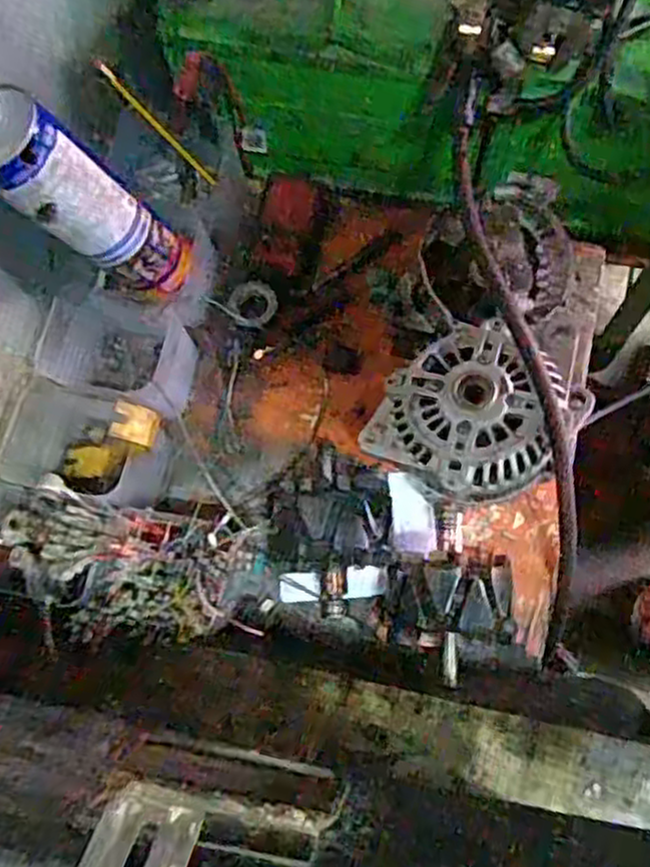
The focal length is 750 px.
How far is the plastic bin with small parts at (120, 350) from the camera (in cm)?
67.7
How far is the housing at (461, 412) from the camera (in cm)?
62.5
